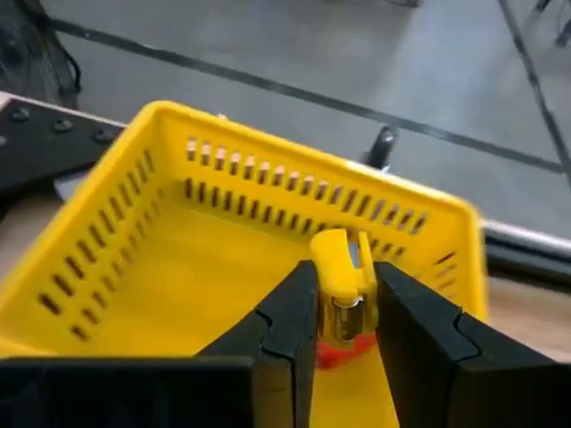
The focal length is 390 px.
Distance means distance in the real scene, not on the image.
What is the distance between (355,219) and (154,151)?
0.327ft

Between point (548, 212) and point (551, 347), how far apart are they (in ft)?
5.49

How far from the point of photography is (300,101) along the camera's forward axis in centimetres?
168.4

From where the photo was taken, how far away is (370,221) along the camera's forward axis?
0.622ft

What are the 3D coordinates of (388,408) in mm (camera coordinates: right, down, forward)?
(46, 87, 168)

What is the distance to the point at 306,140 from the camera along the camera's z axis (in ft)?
5.06

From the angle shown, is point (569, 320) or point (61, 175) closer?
point (61, 175)

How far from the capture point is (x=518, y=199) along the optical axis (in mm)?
1575

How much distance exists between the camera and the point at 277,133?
5.031 ft

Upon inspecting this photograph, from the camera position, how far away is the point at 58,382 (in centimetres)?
3.6

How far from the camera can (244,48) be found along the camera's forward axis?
6.053 ft

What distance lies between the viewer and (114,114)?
143.1 cm

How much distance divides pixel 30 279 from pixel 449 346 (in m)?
0.12

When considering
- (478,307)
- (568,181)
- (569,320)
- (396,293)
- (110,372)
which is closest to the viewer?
(110,372)

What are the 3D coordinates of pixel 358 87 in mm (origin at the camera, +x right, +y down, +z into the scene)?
(354, -609, 1841)

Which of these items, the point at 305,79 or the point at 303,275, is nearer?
the point at 303,275

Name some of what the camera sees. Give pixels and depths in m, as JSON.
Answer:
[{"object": "small yellow stapler", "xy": [334, 255], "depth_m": 0.103}, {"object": "yellow basket", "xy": [104, 257], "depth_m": 0.160}]

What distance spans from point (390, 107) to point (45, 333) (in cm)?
183.4
